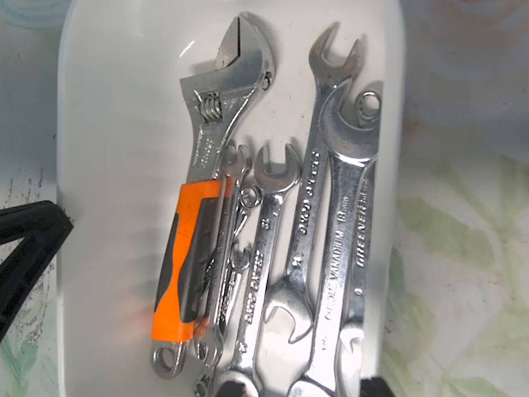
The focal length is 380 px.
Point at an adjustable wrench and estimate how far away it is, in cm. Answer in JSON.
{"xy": [222, 91], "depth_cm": 21.3}
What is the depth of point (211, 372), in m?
0.224
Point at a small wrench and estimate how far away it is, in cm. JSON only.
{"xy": [274, 184], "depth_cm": 20.1}
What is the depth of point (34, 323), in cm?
32.4
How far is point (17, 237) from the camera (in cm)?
16.8
